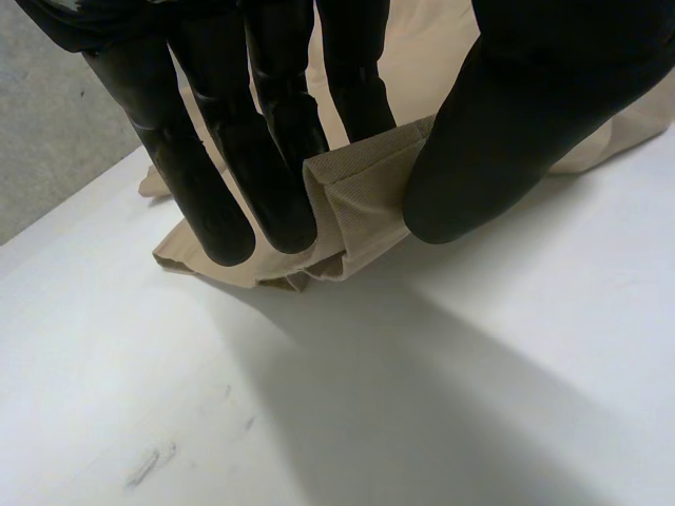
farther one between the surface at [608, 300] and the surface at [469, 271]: surface at [469, 271]
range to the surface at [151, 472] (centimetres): 17.8
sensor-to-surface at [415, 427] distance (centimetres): 14.1
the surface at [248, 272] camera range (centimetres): 24.0
